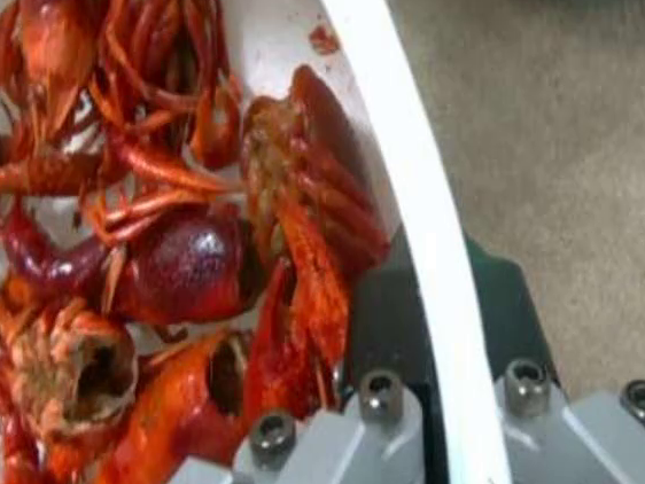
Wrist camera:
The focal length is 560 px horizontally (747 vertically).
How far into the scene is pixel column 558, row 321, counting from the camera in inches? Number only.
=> 26.0
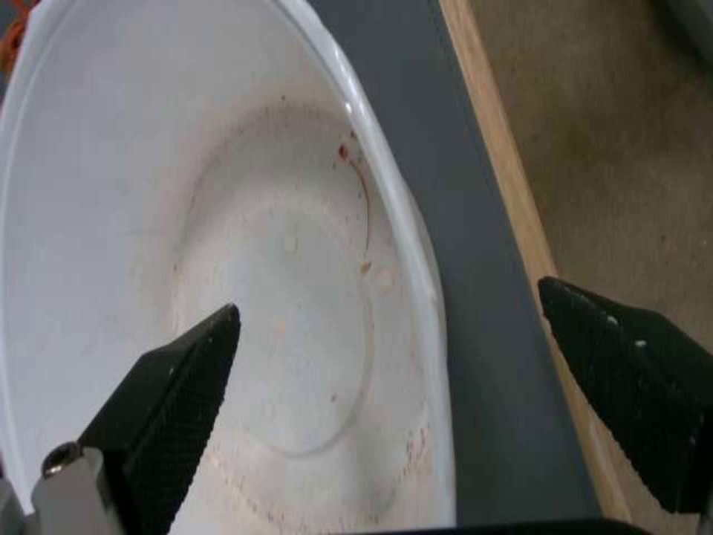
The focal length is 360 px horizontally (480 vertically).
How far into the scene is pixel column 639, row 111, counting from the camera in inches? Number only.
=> 29.0
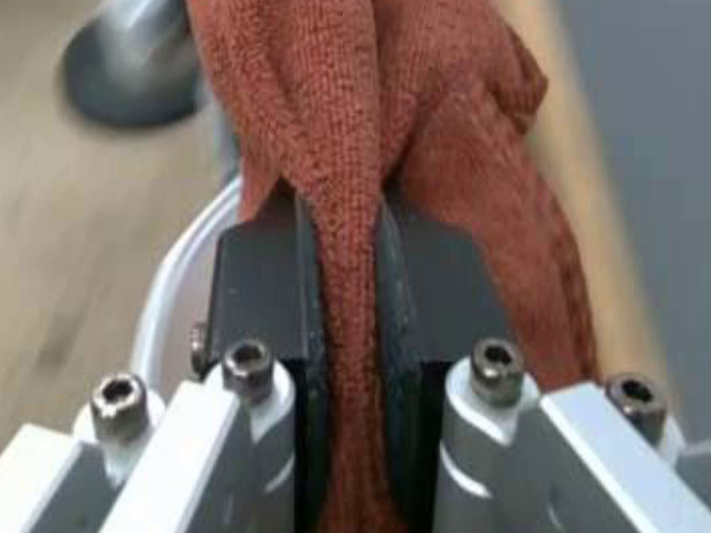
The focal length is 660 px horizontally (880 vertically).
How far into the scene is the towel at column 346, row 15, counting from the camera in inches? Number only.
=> 4.8
